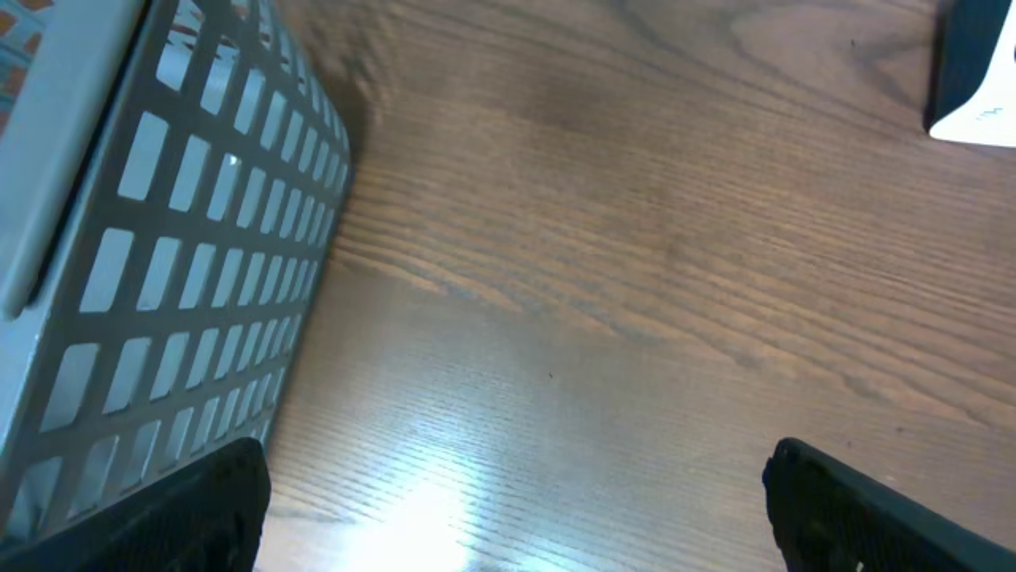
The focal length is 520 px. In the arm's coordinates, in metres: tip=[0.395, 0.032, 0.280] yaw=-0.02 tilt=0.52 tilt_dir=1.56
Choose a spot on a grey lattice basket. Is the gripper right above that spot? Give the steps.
Grey lattice basket: pixel (175, 220)
Where the gripper would land: (509, 357)
Offset right in the image ≈ -0.119 m
Offset up in the image ≈ 0.062 m
Image right, in the arm's axes = (cos(yaw), sin(yaw)) = (cos(-0.02), sin(-0.02)) = (1.000, -0.020)
Image up, in the arm's axes = (-sin(yaw), cos(yaw)) = (0.020, 1.000)
Move = offset right × image right + offset up × image up = -0.119 × (1.000, -0.020) + 0.062 × (0.020, 1.000) = (-0.118, 0.064) m
Goal = tip + move = (0.395, 0.032) + (-0.118, 0.064) = (0.277, 0.096) m
Distance to move = √((-0.118)² + 0.064²) = 0.134 m
Lined up (within 0.02 m)? 0.134 ≥ 0.02, so no
